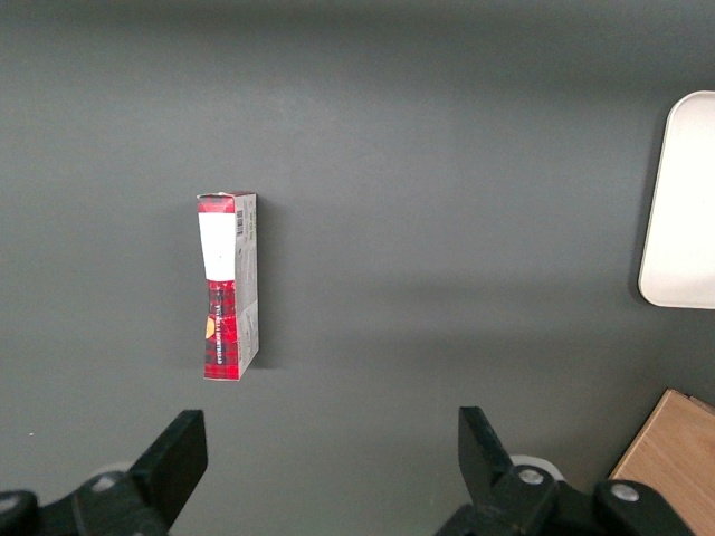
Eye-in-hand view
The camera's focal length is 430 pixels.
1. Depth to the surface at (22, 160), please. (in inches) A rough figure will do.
The surface at (22, 160) sits about 21in away.
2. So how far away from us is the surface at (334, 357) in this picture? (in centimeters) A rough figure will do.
57cm or so.
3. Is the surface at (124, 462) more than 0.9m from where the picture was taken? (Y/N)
N
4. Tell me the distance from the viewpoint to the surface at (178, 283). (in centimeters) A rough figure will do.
The camera is 55cm from the surface at (178, 283).
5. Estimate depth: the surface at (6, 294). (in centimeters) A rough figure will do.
About 52cm.
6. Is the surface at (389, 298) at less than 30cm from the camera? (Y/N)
N
